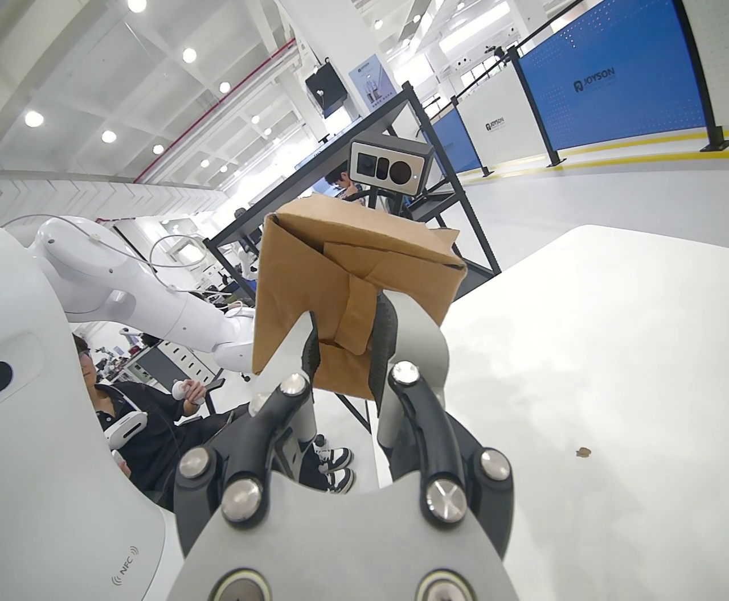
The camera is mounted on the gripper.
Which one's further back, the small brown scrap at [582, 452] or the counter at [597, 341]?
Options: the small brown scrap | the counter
the counter
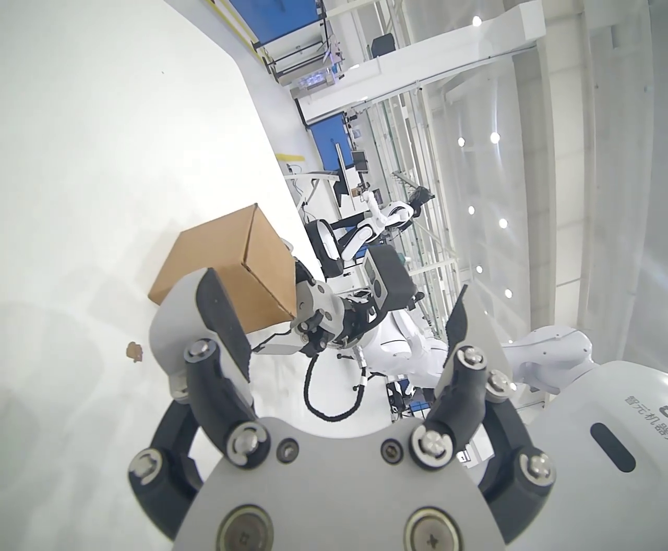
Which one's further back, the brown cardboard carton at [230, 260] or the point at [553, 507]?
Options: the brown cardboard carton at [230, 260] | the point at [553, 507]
the point at [553, 507]
